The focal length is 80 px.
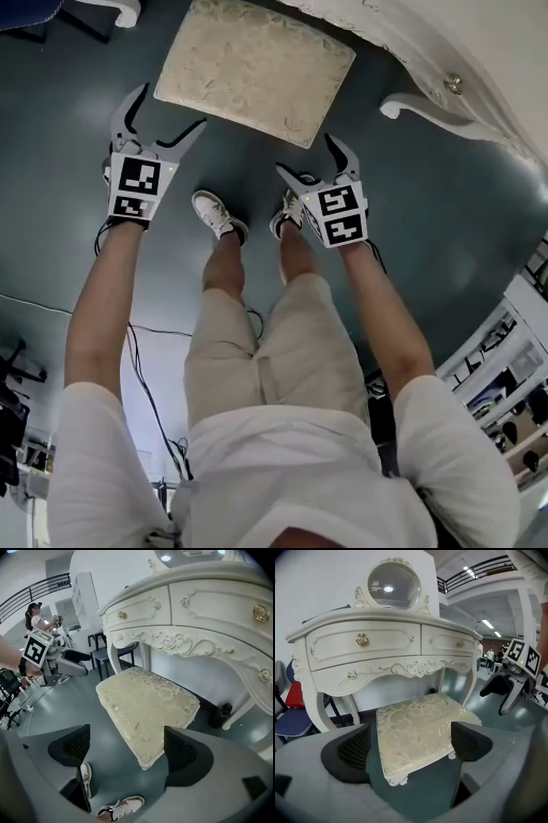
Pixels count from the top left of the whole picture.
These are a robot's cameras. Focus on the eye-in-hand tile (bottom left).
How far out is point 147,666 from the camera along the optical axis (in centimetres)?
89.3

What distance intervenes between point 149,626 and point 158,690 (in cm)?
22.0

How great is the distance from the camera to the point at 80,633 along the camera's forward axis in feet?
3.334

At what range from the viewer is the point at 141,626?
0.261 meters

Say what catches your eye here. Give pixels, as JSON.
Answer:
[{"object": "person", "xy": [35, 616]}]

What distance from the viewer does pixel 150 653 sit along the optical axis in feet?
2.739

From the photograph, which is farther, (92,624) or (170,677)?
(92,624)

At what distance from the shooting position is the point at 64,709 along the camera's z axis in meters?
0.770

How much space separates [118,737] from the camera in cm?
56.6

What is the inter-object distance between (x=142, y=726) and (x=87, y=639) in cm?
158.5

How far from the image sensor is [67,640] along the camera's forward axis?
1.912 metres

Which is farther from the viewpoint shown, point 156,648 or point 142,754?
point 156,648

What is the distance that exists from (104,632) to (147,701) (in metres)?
0.543

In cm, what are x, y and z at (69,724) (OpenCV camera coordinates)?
(-69.4, 40.4, 63.0)

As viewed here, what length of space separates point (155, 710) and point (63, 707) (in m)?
1.185

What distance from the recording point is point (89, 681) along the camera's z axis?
3.702ft

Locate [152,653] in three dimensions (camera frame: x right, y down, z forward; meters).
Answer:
(0.171, -0.346, 0.820)

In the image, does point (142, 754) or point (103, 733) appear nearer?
point (142, 754)
